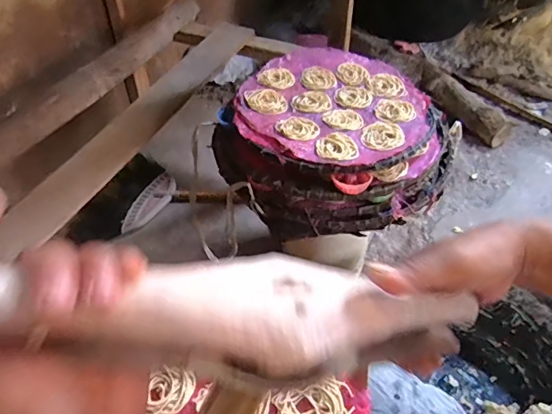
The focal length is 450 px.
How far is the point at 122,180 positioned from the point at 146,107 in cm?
43.8

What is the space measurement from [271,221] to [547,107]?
4.255ft

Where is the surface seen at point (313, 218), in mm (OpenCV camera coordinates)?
(60, 18, 723)

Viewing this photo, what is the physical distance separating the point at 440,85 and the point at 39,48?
1208 mm

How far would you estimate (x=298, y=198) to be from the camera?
0.732m

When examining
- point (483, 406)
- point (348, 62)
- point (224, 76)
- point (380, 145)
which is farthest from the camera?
point (224, 76)

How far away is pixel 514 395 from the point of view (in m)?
0.832

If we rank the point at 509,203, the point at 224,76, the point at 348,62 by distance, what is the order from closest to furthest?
1. the point at 348,62
2. the point at 509,203
3. the point at 224,76

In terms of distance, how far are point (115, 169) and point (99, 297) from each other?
0.660 meters

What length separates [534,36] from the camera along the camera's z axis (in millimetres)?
1748

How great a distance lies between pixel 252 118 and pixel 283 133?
7.1 cm

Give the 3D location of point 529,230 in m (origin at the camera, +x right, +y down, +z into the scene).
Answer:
(0.178, 0.016, 0.307)

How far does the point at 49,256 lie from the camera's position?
205mm

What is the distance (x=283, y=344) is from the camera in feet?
0.747

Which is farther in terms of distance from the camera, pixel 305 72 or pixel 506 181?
pixel 506 181

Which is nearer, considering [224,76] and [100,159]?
[100,159]

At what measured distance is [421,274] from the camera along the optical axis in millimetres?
263

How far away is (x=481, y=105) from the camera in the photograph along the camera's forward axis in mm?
1432

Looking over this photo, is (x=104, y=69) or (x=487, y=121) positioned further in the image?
(x=487, y=121)

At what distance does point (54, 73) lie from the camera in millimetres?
1160

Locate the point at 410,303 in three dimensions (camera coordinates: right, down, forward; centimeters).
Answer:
(8.6, 6.1, 28.4)

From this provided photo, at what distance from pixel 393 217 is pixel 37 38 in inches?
38.19

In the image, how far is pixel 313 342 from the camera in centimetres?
23.4
